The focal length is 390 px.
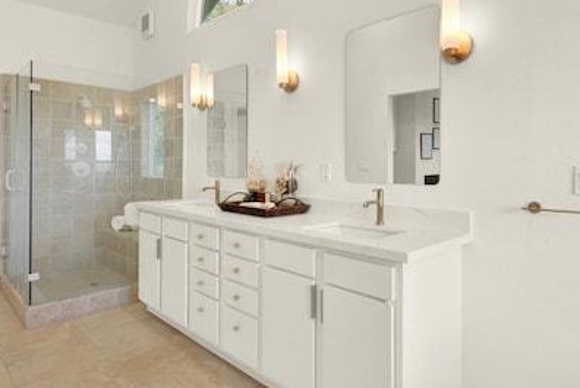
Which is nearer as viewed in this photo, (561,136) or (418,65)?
(561,136)

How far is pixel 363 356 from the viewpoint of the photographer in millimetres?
1581

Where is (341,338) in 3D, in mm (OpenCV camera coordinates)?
(220, 590, 1662)

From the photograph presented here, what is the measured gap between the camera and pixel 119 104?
156 inches

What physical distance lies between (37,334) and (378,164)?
2.68m

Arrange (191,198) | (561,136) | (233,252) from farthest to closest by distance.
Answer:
(191,198) > (233,252) > (561,136)

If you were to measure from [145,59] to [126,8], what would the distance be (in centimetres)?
57

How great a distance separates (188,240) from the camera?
263cm

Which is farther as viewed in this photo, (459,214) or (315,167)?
(315,167)

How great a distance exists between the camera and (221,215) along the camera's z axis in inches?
96.6

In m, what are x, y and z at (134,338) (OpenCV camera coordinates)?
(-1.07, 0.99, 2.88)

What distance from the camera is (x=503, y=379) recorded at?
1.73m

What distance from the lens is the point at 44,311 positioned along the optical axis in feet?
10.3

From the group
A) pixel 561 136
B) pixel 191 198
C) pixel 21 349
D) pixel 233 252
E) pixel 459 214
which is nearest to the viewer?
pixel 561 136

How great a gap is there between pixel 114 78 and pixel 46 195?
127 cm

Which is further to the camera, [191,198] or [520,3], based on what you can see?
[191,198]

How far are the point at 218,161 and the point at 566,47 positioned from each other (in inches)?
100

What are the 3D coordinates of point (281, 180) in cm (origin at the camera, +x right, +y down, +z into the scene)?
(-5, -10, 261)

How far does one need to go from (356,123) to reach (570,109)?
3.46ft

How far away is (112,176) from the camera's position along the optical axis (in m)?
3.95

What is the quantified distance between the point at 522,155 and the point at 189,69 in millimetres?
2959

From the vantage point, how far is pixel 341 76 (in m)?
2.27

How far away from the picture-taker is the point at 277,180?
2656 millimetres
